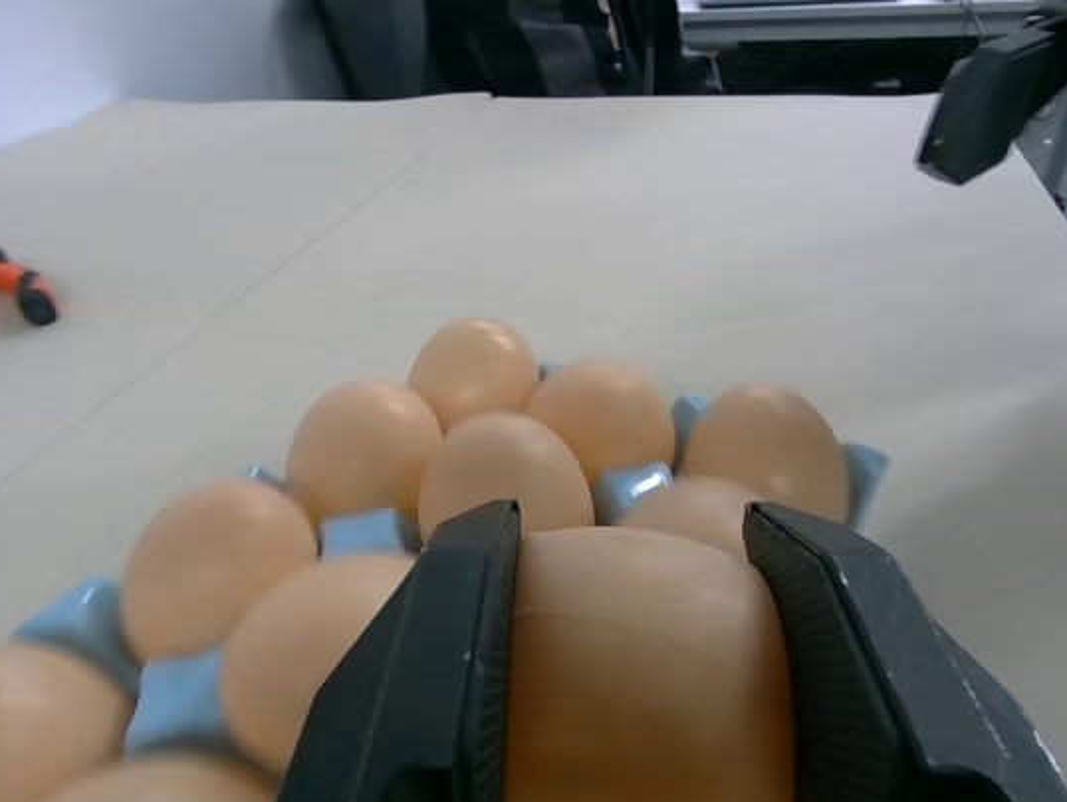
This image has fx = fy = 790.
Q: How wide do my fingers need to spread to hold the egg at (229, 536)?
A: Just about 4.3 centimeters.
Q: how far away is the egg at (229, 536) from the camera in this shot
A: About 16.2 centimeters from the camera.
